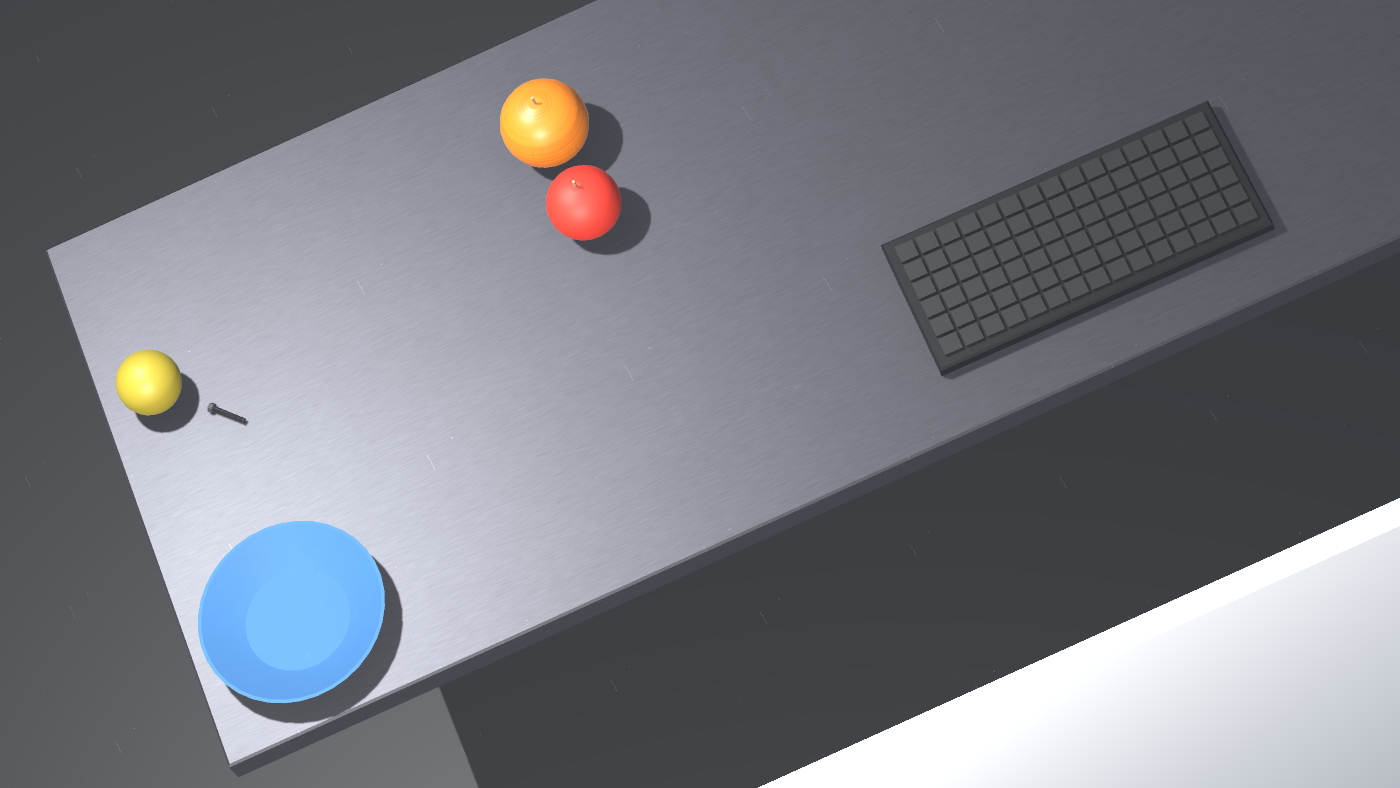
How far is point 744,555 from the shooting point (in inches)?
154.26

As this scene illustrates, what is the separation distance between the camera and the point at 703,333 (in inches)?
120.65

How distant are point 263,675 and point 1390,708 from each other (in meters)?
0.950

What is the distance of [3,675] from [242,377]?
1.030m

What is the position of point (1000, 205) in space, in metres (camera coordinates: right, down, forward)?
(0.252, -0.158, 3.040)

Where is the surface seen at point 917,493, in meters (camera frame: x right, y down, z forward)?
(0.235, 0.107, 3.908)

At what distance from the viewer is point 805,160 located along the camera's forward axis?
10.213 feet

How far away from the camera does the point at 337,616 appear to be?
301.9 cm

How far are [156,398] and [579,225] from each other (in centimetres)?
39.1

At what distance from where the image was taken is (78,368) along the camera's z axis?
4175mm

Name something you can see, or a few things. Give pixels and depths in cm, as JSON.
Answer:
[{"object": "ball", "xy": [148, 382], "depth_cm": 308.9}, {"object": "plate", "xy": [291, 611], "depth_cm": 302.9}]

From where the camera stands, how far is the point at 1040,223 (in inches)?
119.15

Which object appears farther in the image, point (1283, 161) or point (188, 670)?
point (188, 670)

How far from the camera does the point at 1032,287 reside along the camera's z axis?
300.3 cm

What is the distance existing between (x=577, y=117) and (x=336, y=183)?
0.236 meters

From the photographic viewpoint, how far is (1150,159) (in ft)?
9.952

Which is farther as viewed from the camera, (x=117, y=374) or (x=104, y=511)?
(x=104, y=511)
